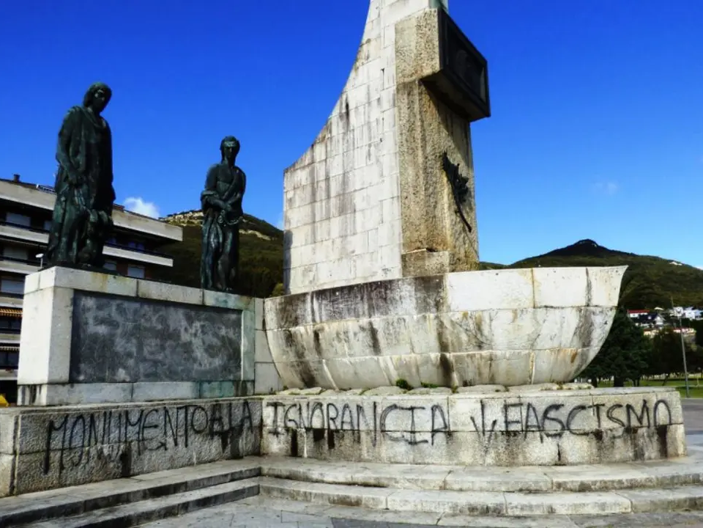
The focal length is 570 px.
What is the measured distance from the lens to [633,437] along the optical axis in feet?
25.7

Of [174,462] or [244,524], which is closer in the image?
[244,524]

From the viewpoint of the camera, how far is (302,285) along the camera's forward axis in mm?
11843

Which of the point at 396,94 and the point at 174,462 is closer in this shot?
the point at 174,462

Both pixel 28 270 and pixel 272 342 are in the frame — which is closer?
pixel 272 342

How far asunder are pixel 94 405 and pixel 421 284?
4.94m

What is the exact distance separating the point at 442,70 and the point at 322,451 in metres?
7.16

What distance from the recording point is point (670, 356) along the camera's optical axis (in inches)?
2787

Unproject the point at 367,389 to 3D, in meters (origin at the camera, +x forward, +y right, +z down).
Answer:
(9.55, 0.28, 2.10)

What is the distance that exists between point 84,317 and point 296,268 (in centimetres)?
462

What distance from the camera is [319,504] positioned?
724 cm

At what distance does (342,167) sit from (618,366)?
1561 inches

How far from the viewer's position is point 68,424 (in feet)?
24.1

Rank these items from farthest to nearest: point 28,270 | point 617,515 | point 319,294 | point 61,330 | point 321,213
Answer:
point 28,270 → point 321,213 → point 319,294 → point 61,330 → point 617,515

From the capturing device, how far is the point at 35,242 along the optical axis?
48.2 metres

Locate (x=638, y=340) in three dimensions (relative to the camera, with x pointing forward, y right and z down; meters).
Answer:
(45.44, 23.22, 6.19)

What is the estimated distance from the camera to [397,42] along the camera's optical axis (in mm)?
11285

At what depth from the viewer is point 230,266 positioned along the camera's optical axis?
10766 mm

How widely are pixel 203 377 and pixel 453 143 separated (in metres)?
6.73

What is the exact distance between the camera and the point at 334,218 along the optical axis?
37.7 ft

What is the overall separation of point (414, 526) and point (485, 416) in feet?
7.19

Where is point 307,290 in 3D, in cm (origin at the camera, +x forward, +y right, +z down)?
(1173, -91, 53)

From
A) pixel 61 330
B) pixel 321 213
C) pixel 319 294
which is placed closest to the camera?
pixel 61 330
